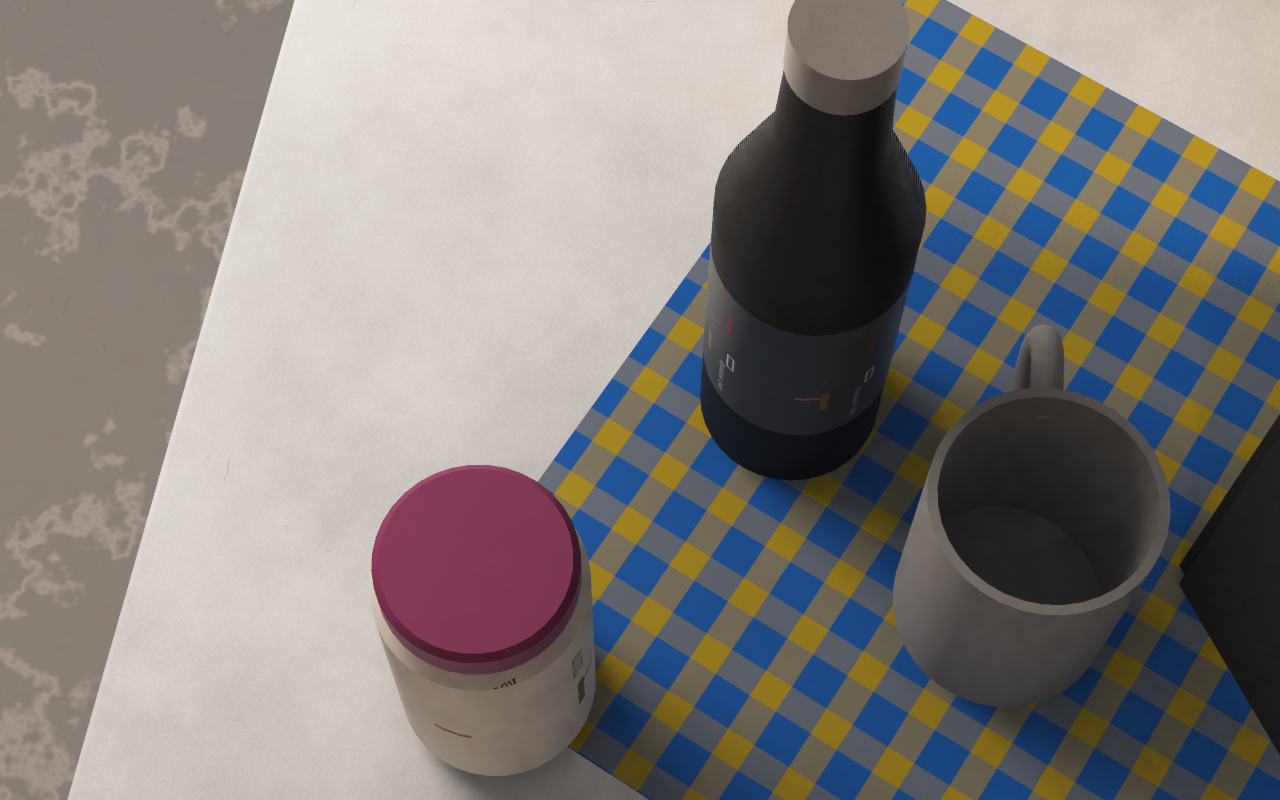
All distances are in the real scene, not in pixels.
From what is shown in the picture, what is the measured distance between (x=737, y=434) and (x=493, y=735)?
0.442 feet

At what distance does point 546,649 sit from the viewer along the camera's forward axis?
63.9cm

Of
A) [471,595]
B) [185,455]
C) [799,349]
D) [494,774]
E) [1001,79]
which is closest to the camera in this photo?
[471,595]

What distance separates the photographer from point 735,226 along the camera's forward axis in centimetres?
64.4

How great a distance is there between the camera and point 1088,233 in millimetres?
808

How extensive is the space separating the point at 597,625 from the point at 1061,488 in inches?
6.08

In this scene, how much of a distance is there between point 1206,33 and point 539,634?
0.372 meters

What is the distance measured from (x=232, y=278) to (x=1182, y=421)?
32.6 centimetres

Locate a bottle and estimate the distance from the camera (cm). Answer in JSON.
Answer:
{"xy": [813, 249], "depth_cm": 63.0}

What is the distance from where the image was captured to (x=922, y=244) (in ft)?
2.644

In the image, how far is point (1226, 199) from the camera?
0.813m

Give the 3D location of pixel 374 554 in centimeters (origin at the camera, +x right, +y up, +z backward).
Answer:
(-7.2, -4.2, -63.3)

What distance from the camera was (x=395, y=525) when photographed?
635 millimetres

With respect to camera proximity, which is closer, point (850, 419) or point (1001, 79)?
point (850, 419)

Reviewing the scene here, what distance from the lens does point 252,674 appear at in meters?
0.745

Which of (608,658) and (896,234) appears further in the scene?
(608,658)

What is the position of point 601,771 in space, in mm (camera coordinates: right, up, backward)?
(-12, -117, -733)

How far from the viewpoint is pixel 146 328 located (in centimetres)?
161.0
